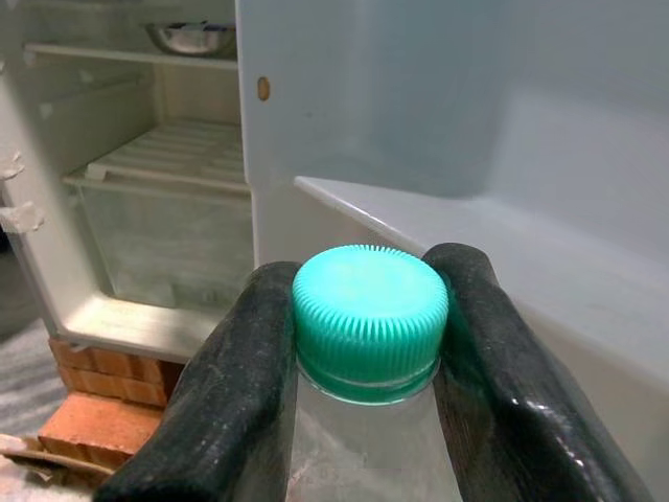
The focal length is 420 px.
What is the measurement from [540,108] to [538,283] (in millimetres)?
92

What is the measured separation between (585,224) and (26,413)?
101.6 cm

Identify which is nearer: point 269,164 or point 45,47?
point 269,164

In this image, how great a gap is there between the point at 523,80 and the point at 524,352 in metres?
0.20

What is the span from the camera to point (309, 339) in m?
0.07

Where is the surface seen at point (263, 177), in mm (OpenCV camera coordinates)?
(-50, -50, 305)

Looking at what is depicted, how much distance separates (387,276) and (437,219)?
0.581ft

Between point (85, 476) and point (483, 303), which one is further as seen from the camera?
point (85, 476)

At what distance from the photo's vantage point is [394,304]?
0.07m

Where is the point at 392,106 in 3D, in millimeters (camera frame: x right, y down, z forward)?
(41, -96, 286)

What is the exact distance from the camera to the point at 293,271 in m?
0.09

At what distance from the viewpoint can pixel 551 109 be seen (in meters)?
0.21

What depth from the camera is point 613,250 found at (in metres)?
0.21

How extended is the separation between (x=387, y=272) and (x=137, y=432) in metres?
0.82

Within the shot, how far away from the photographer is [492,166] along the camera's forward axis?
247 millimetres

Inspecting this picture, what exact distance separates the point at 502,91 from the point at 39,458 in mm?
886

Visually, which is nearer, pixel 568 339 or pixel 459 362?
pixel 459 362

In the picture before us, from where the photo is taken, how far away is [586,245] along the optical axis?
217mm

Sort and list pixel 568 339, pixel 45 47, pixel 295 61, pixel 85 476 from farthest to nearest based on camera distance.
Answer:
pixel 85 476
pixel 45 47
pixel 295 61
pixel 568 339

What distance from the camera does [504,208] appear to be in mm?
247

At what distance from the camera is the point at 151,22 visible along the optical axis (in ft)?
1.85

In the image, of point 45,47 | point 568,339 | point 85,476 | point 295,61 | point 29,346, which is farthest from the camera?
point 29,346

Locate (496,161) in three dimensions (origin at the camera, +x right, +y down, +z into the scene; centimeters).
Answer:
(9.5, -5.0, 24.5)
